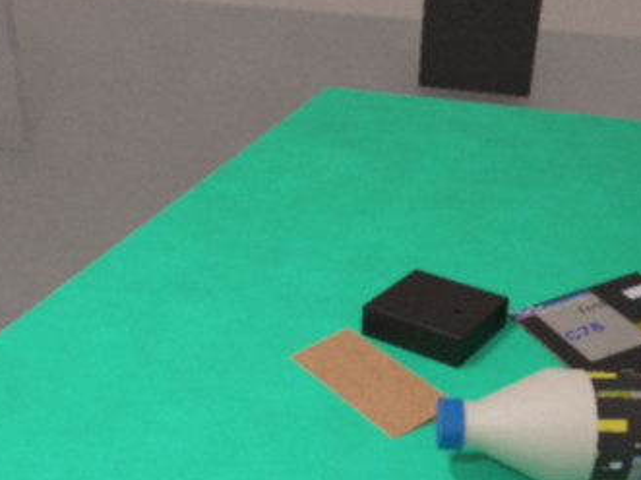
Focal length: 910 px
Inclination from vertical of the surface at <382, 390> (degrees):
81
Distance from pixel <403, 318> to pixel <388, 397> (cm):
7.3
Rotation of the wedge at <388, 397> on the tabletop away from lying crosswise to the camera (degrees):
55
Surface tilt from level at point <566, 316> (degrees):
9
